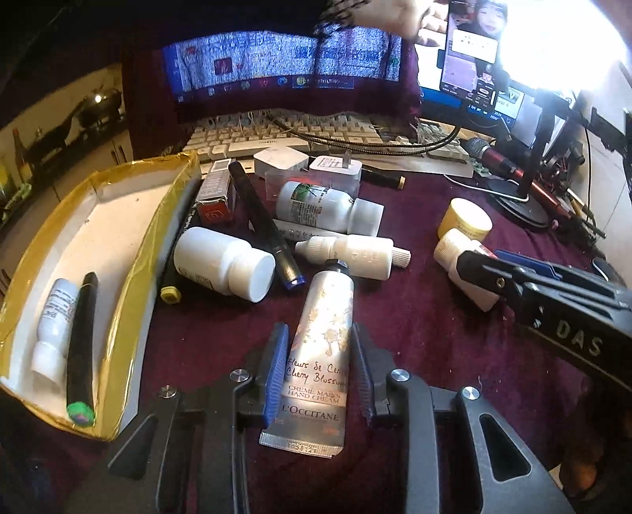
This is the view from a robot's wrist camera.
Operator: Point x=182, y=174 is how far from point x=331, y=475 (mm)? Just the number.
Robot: 249
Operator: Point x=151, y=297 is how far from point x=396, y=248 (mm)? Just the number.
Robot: 166
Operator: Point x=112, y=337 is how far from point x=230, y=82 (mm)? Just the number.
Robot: 351
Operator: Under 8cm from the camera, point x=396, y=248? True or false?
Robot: false
